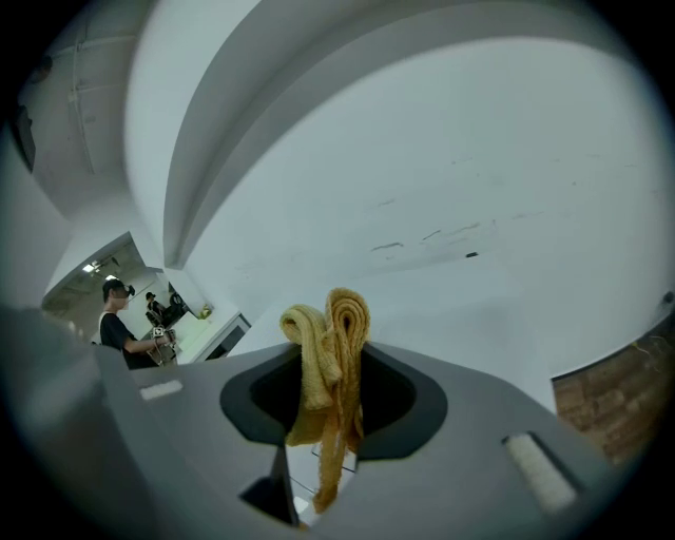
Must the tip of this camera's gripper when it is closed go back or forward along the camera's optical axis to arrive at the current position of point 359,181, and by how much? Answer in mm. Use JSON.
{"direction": "forward", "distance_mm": 208}

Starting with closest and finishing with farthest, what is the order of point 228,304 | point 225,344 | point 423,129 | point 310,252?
1. point 423,129
2. point 310,252
3. point 228,304
4. point 225,344

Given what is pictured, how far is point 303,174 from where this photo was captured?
354 mm

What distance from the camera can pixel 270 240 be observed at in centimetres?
52.5

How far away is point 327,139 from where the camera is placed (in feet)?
0.95

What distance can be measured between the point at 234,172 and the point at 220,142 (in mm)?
116

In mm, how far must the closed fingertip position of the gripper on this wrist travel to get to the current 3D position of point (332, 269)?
368

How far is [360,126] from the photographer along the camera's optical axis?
0.25 meters

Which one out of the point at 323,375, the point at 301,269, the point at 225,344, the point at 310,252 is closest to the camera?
the point at 323,375

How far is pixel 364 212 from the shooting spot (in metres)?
0.34

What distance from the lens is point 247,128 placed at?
331 mm

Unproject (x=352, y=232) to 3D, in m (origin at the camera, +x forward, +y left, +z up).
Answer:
(0.383, -0.038, 0.082)

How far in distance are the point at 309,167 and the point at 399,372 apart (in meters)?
0.41

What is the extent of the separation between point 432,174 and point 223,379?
0.37 meters

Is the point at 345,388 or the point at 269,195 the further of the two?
the point at 269,195

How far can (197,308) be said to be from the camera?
1597 mm

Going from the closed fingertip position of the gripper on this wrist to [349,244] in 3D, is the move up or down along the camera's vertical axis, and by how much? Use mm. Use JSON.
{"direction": "up", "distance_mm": 109}

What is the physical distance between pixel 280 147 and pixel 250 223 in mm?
292

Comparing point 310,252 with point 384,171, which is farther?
point 310,252

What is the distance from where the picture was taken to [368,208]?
33.6cm

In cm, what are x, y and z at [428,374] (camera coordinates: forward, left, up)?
(5.6, -4.0, -4.8)

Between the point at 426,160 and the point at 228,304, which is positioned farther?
the point at 228,304

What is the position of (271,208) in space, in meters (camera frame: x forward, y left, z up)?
(0.448, 0.200, 0.176)

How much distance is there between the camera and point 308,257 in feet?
1.60

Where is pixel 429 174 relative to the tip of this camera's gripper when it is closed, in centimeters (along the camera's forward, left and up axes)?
(14.3, -18.0, 22.5)

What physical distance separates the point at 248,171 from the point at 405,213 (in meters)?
0.47

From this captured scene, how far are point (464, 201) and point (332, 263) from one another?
354 mm
